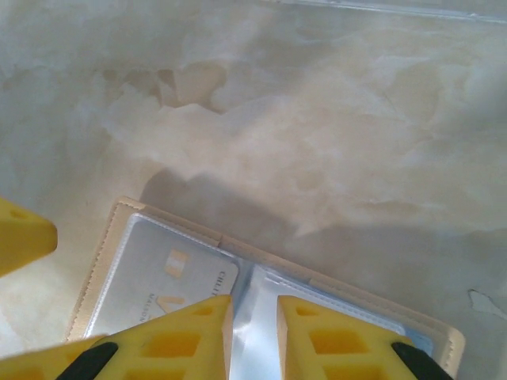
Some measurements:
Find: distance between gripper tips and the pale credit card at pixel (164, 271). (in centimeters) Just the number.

6.2

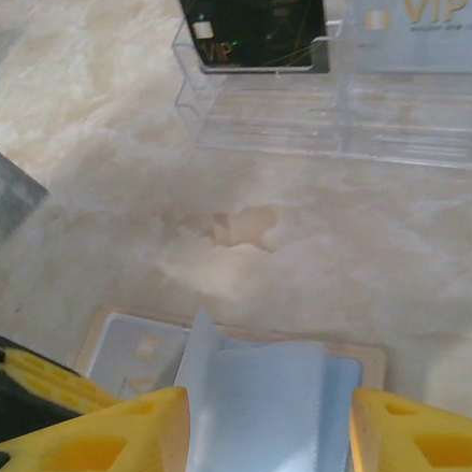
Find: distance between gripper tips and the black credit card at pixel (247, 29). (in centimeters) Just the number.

20.8

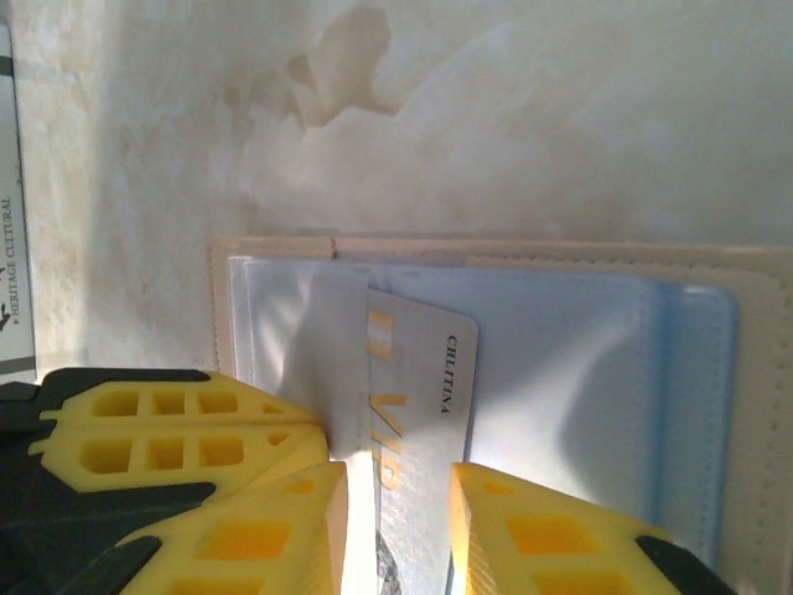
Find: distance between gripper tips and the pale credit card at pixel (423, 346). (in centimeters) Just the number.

3.5

